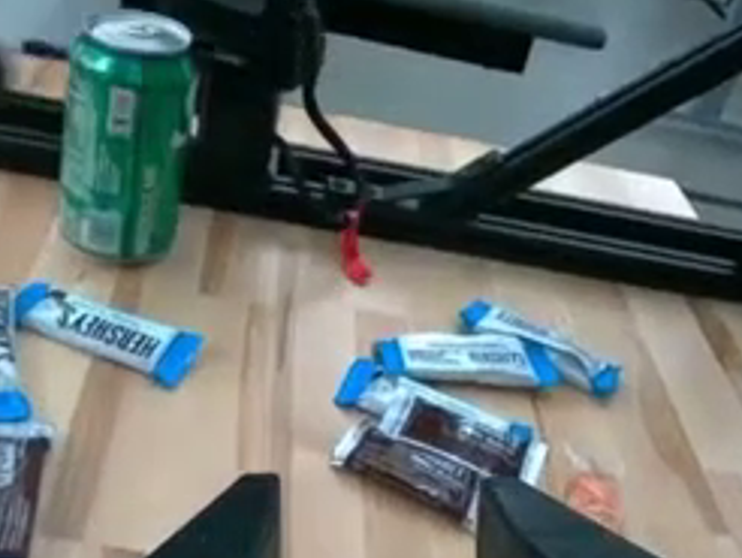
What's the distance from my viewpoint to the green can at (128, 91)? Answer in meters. About 0.47 meters.
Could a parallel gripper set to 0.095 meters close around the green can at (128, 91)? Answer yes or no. Yes.
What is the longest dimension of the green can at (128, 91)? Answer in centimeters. About 13 centimeters.
